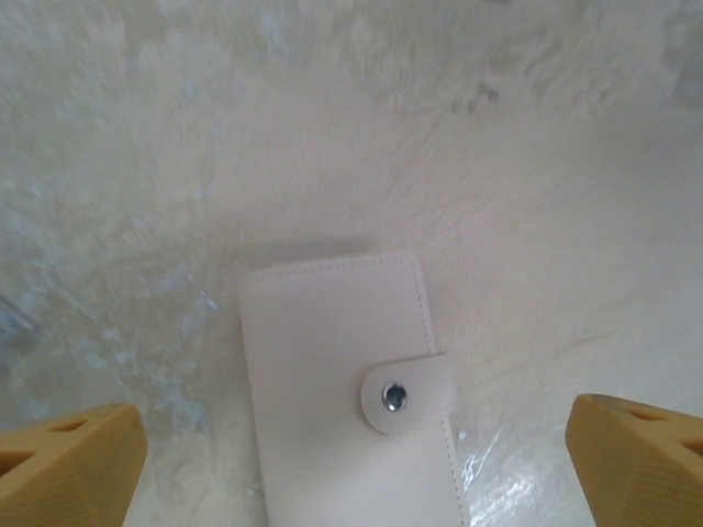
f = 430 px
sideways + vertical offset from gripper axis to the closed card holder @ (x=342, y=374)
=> 0.3 cm left; 3.3 cm down
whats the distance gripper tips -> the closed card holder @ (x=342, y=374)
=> 6.2 cm
